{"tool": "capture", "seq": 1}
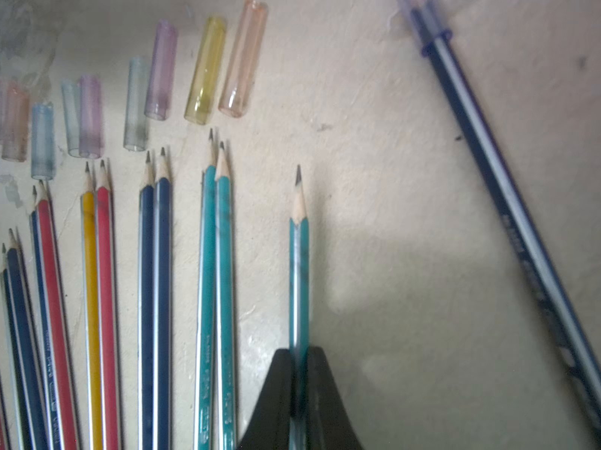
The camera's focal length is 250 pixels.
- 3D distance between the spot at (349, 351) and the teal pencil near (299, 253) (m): 0.04
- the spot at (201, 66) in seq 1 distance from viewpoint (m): 0.13
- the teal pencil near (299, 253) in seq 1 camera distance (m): 0.10
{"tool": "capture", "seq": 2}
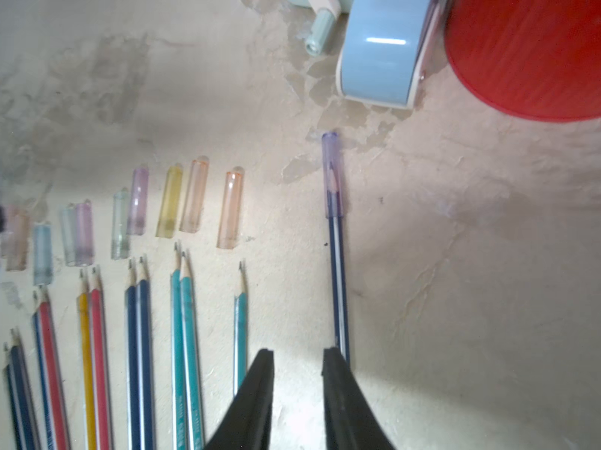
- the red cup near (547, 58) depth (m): 0.10
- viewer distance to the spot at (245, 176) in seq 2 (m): 0.17
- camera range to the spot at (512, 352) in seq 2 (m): 0.12
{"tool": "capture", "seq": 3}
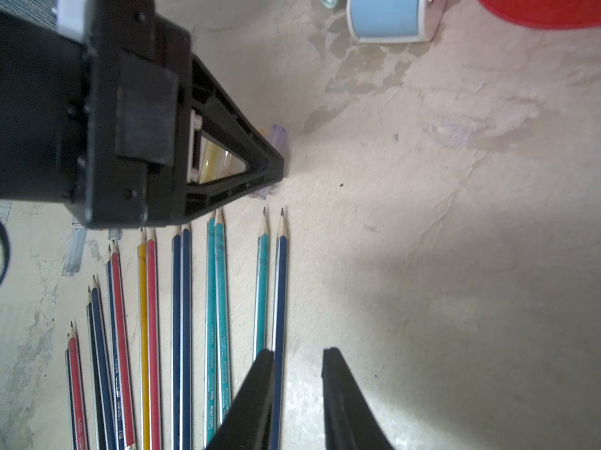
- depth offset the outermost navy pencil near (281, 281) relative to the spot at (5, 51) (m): 0.09
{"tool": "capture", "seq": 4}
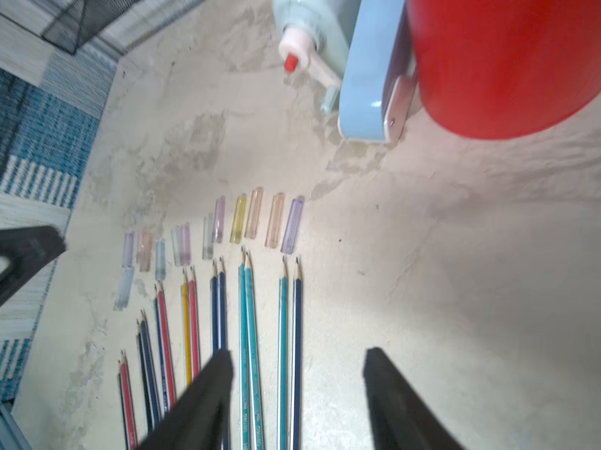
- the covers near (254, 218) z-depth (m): 0.26
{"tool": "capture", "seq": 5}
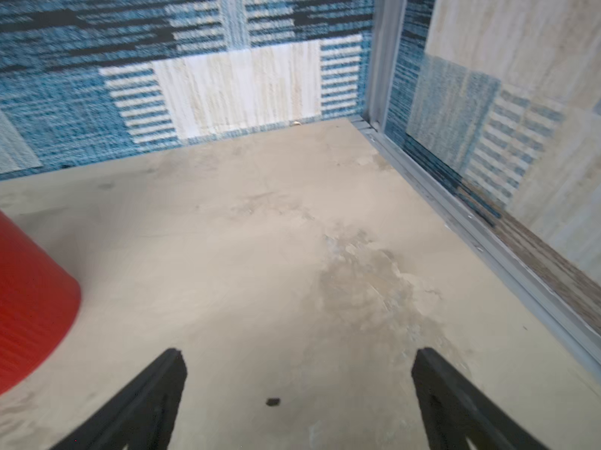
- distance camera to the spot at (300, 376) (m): 0.18
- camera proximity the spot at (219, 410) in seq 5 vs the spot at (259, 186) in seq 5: spot at (219, 410) in seq 5
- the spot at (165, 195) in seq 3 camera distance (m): 0.10
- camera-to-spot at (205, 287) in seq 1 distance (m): 0.12
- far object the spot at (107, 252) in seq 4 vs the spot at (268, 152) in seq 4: spot at (107, 252) in seq 4
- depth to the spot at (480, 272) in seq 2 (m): 0.13
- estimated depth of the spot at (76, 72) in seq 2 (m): 0.24
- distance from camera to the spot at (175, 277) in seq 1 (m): 0.13
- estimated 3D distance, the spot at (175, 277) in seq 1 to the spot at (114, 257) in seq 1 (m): 0.05
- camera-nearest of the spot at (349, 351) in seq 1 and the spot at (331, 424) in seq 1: spot at (331, 424) in seq 1
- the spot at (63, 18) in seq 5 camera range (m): 0.31
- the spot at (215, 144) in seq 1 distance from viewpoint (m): 0.13
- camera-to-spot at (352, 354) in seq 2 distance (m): 0.14
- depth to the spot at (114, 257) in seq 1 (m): 0.14
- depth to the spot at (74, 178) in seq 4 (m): 0.57
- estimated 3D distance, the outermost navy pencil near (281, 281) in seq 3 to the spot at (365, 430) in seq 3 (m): 0.10
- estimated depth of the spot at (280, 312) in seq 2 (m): 0.15
